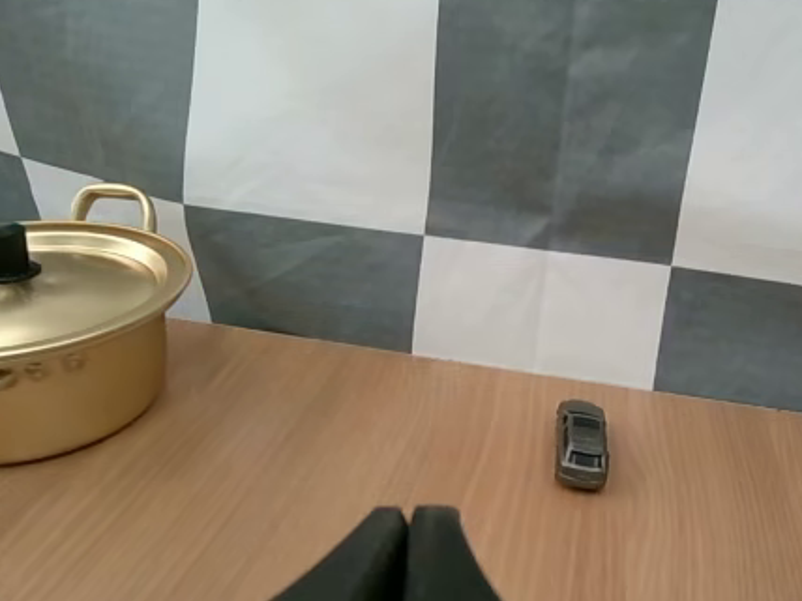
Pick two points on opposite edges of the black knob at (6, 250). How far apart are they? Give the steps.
Actual size ≈ 2.8 cm
Opposite edges: (3, 225), (10, 281)
Size in the image = sqrt((10 - 3)^2 + (281 - 225)^2) = 56 px
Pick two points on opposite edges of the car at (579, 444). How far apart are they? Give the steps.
Actual size ≈ 2.5 cm
Opposite edges: (557, 444), (606, 444)
Size in the image = 606 - 557 = 49 px
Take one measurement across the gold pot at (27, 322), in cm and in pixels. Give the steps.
Actual size ≈ 11.5 cm
Opposite edges: (3, 226), (72, 448)
Size in the image = sqrt((72 - 3)^2 + (448 - 226)^2) = 232 px
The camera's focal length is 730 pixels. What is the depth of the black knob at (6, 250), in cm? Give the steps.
Distance from the camera = focal length * actual size / size in the image = 730 * 2.8 / 56 = 36.5 cm
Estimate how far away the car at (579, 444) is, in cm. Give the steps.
Distance from the camera = focal length * actual size / size in the image = 730 * 2.5 / 49 = 37.2 cm
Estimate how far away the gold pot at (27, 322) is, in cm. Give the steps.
Distance from the camera = focal length * actual size / size in the image = 730 * 11.5 / 232 = 36.2 cm
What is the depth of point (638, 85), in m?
0.414
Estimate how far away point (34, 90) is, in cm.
48.5
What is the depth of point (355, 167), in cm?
46.0
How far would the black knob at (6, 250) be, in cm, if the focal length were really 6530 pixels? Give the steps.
Distance from the camera = focal length * actual size / size in the image = 6530 * 2.8 / 56 = 326.5 cm
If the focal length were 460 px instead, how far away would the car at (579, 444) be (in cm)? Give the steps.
Distance from the camera = focal length * actual size / size in the image = 460 * 2.5 / 49 = 23.5 cm
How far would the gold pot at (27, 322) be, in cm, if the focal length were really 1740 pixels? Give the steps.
Distance from the camera = focal length * actual size / size in the image = 1740 * 11.5 / 232 = 86.2 cm
